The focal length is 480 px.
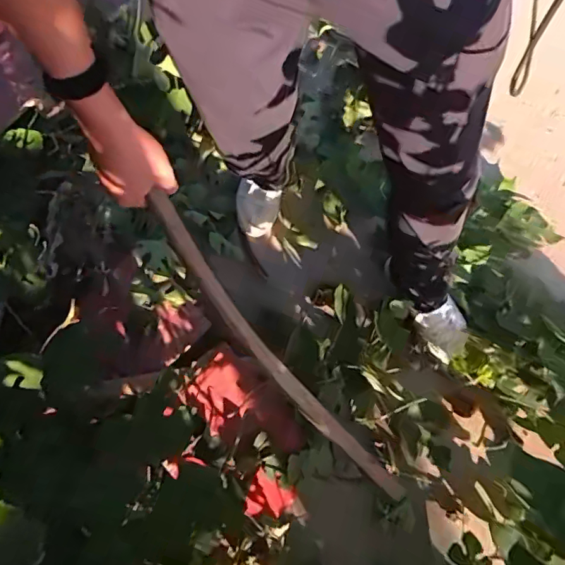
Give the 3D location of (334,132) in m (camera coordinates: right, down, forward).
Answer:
(0.135, -0.389, 1.241)

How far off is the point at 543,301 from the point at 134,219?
1023 millimetres

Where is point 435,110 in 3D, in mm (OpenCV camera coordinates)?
(186, -209, 584)

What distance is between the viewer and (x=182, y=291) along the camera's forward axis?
1109mm

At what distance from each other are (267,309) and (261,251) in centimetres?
15.0

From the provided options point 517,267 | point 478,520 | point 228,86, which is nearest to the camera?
point 228,86

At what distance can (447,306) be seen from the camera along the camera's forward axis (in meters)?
1.060

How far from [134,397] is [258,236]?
1.581 ft

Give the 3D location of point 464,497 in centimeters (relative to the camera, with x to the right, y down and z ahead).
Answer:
(38.8, 45.8, 102.0)

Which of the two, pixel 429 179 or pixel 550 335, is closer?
pixel 429 179

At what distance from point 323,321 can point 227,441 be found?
0.347 metres

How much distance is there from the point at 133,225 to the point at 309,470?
74.5cm

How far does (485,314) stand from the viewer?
1085 mm

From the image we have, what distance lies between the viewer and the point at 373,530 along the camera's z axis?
3.307 feet

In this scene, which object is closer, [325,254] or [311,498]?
[311,498]

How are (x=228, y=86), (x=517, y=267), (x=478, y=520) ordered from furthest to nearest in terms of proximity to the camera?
(x=517, y=267), (x=478, y=520), (x=228, y=86)

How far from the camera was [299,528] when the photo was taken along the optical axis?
3.354 feet

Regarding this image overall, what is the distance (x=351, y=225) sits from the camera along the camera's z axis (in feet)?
3.855

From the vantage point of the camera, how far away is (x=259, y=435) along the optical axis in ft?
3.382

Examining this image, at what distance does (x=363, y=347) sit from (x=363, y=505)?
34.5 cm

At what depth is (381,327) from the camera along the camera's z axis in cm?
103.8

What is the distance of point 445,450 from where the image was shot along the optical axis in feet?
3.458

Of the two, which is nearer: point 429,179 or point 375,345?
point 429,179
